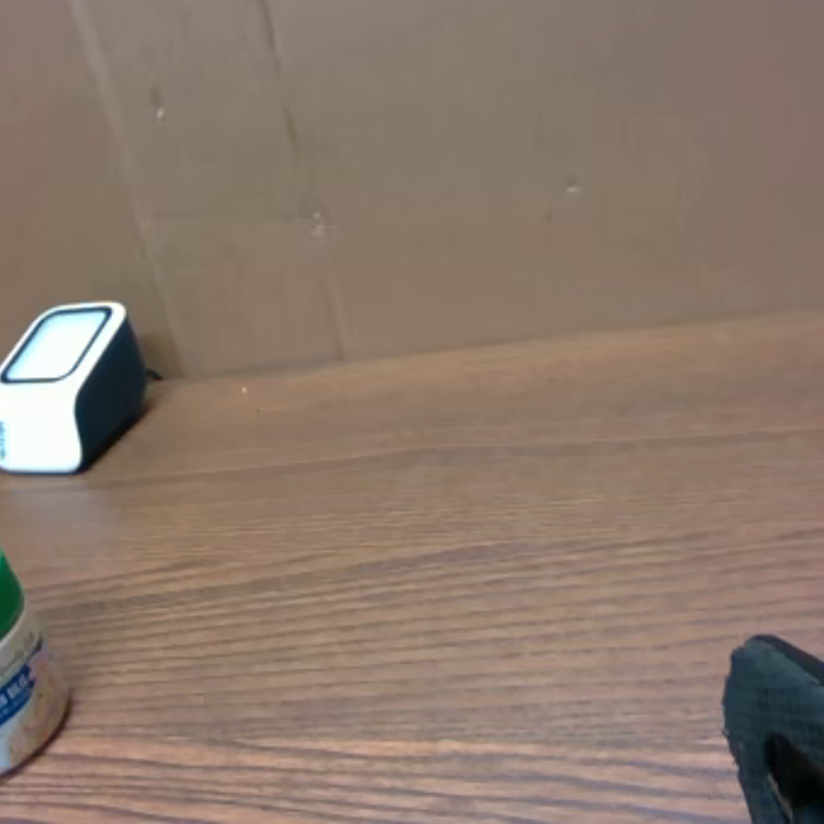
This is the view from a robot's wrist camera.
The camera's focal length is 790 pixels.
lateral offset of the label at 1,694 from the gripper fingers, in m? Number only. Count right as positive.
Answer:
-0.144
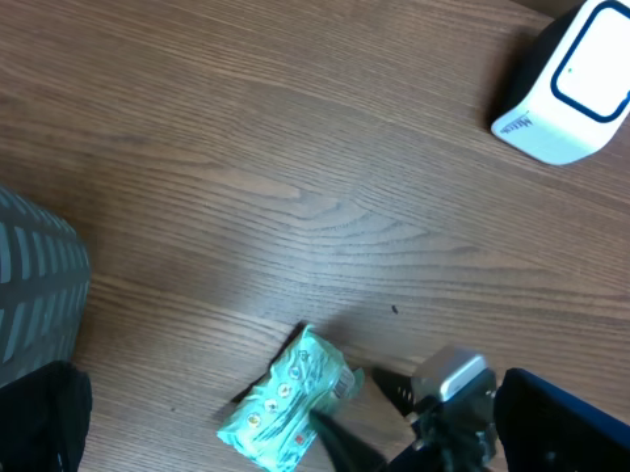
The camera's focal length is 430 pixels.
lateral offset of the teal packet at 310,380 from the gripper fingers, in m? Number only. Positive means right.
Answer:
0.019
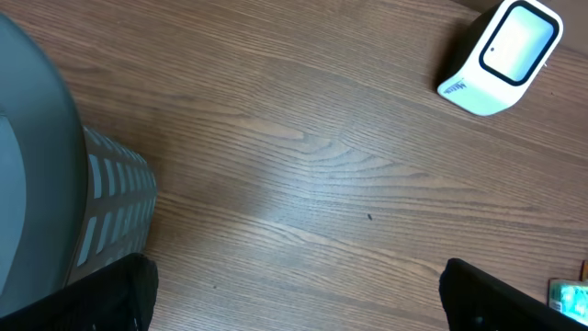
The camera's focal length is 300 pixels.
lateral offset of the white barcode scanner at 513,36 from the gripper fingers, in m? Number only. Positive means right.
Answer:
0.263
